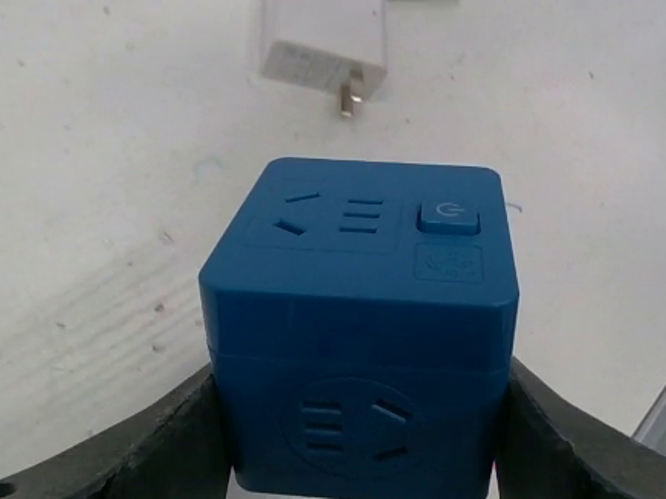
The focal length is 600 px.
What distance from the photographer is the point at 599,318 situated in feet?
1.007

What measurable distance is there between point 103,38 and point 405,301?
21.7 cm

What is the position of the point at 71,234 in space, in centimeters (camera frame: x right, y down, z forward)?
(-9.6, -0.6, 23.1)

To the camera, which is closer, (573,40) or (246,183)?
(246,183)

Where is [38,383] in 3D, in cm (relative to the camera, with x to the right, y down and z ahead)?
(-9.8, 4.5, 21.0)

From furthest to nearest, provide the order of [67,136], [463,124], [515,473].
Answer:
[463,124] > [67,136] > [515,473]

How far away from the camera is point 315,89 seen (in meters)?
0.292

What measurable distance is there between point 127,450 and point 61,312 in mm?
144

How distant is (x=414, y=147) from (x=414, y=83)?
1.57 inches

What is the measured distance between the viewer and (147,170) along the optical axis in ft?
0.820

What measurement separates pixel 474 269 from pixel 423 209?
2.0cm

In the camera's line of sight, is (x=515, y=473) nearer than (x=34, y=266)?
Yes

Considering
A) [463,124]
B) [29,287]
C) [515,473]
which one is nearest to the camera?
[515,473]

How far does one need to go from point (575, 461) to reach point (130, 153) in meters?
0.217

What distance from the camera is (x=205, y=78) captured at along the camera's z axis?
0.898 feet

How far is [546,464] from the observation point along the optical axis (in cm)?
8.9

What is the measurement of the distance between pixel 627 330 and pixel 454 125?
5.79 inches

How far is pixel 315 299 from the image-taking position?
0.345ft

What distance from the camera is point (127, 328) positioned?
0.226 m

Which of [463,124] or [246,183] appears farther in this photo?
[463,124]

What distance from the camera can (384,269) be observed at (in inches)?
4.33

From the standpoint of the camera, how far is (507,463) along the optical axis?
0.385 ft

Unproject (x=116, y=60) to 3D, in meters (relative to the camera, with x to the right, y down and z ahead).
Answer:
(-0.090, -0.079, 0.262)
